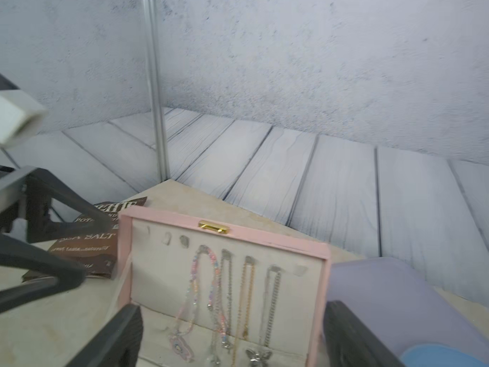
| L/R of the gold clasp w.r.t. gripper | Left |
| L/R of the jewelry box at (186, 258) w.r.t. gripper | Left |
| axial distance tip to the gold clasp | 14 centimetres |
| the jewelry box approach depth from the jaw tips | 14 centimetres |
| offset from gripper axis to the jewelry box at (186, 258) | Left: 5 centimetres and down: 12 centimetres |
